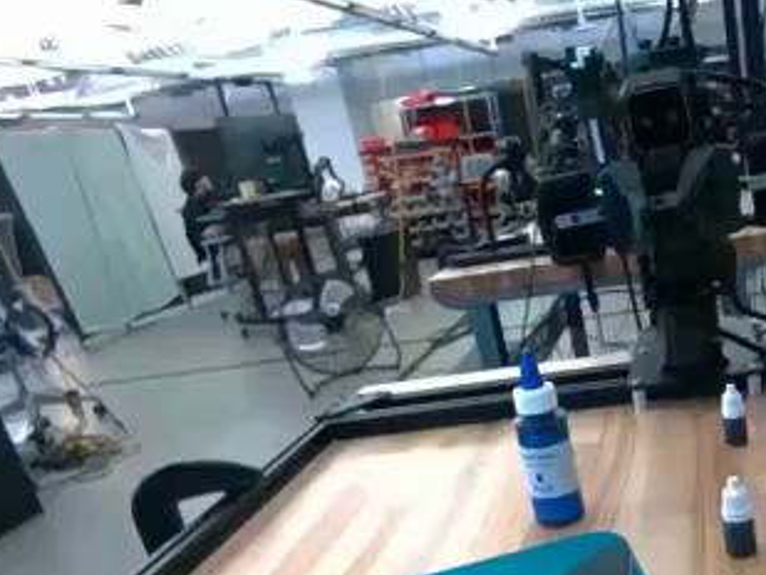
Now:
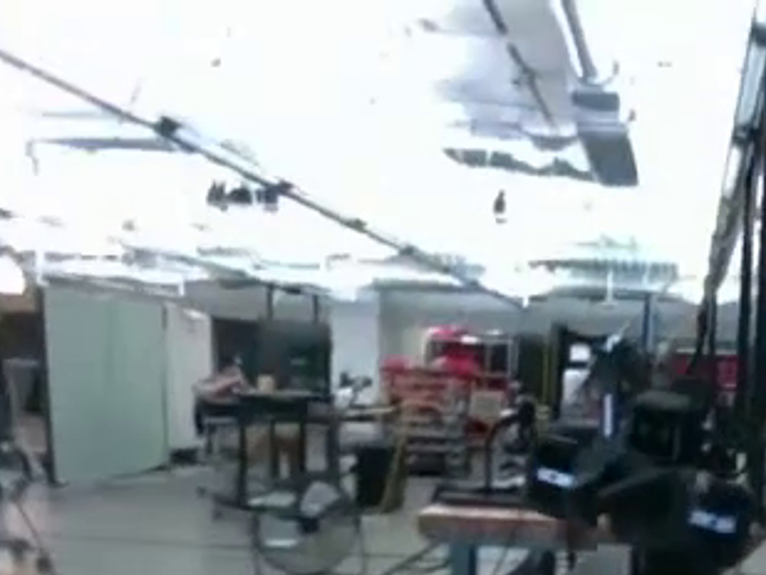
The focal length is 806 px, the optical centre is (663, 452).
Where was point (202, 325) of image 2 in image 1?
[164, 143]
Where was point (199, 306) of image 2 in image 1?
[153, 121]
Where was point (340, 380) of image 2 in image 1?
[322, 171]
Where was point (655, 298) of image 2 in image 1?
[628, 9]
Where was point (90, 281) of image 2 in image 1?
[31, 116]
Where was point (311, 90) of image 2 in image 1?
out of view
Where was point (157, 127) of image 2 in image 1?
out of view
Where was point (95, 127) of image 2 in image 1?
out of view
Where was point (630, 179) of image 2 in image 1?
out of view
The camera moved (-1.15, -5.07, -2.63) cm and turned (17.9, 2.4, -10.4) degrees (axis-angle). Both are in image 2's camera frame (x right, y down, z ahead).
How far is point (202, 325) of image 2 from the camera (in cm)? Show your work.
Same point in image 1: (164, 143)
Lens distortion: small
Without the rotation = (164, 143) rotated by (-17.9, -2.4, 10.4) degrees = (198, 322)
Shift in x = 198 − 202 = -4 px, too small to triangulate
Depth by eye ≈ 573.3 cm
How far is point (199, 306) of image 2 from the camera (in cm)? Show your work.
Same point in image 1: (153, 121)
Lens distortion: small
Without the rotation = (153, 121) rotated by (-17.9, -2.4, 10.4) degrees = (195, 302)
Shift in x = 195 − 199 = -4 px, too small to triangulate
Depth by eye ≈ 574.9 cm
